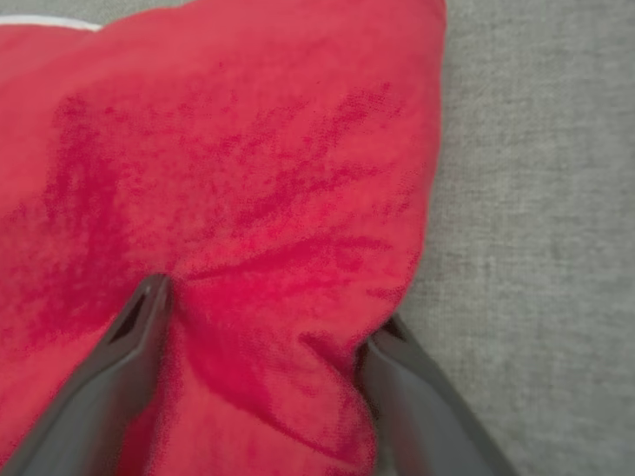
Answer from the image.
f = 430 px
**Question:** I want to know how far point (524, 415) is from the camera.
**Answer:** 84 millimeters

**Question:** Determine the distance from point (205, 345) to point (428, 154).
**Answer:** 61 millimeters

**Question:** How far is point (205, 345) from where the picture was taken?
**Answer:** 88 millimeters

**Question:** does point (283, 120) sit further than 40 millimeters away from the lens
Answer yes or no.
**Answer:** yes

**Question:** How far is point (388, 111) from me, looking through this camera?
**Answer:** 94 millimeters

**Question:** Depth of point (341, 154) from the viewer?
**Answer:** 93 millimeters

